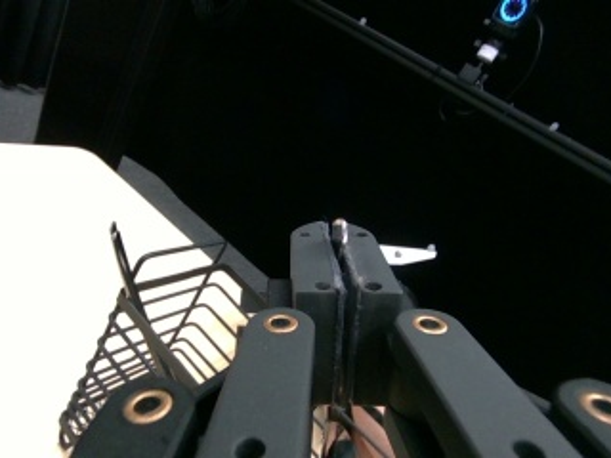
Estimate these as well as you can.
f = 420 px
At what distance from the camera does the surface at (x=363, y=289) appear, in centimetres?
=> 8.0 cm
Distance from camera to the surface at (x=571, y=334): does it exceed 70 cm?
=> yes
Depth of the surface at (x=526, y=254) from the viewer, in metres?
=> 1.073 m
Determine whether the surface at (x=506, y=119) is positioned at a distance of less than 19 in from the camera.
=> no
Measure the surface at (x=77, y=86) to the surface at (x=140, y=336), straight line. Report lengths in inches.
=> 53.1 in
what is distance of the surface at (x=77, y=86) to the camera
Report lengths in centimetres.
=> 138.4 cm
